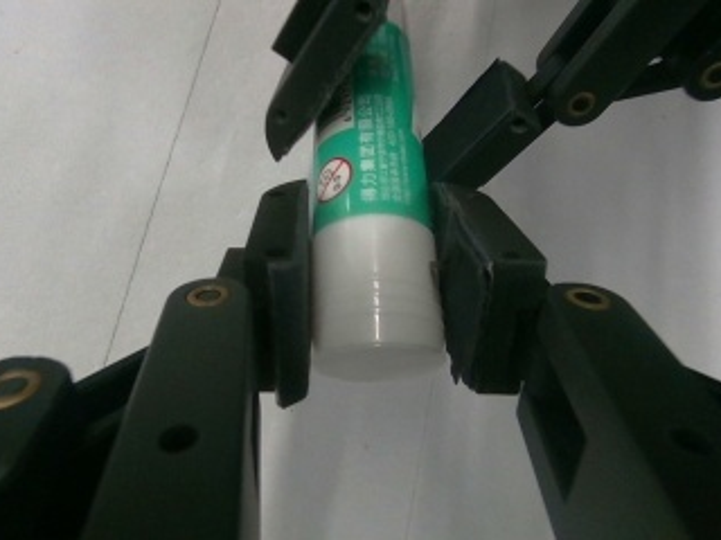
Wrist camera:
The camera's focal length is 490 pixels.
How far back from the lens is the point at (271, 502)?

0.131 m.

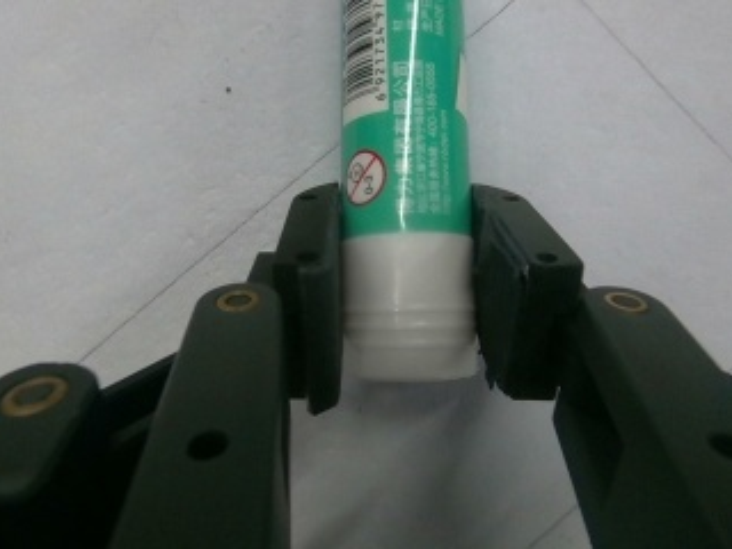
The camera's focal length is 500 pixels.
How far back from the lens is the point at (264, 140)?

0.112 m.

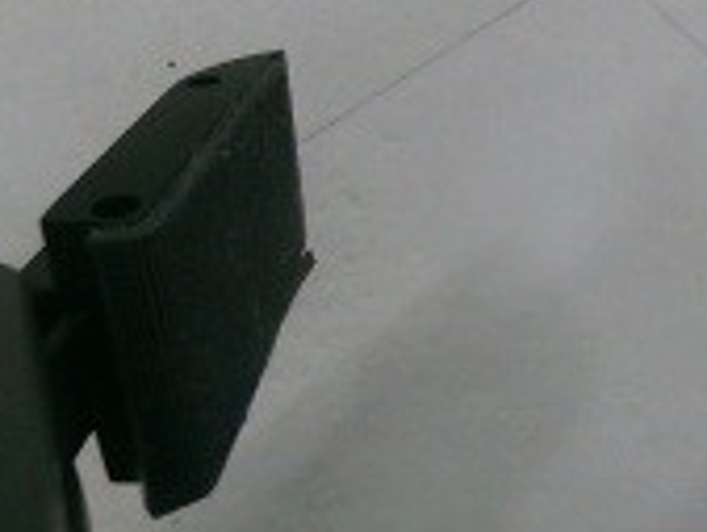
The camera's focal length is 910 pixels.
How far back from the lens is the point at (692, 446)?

0.123 m.

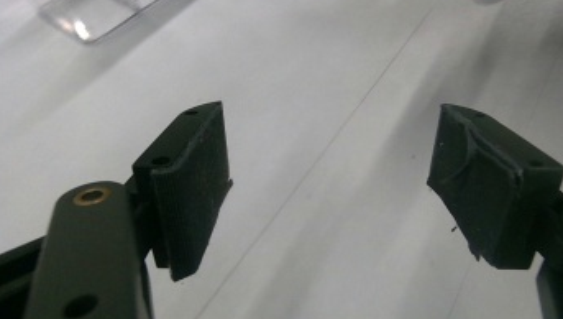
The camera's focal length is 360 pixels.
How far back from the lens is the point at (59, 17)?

0.254 m.

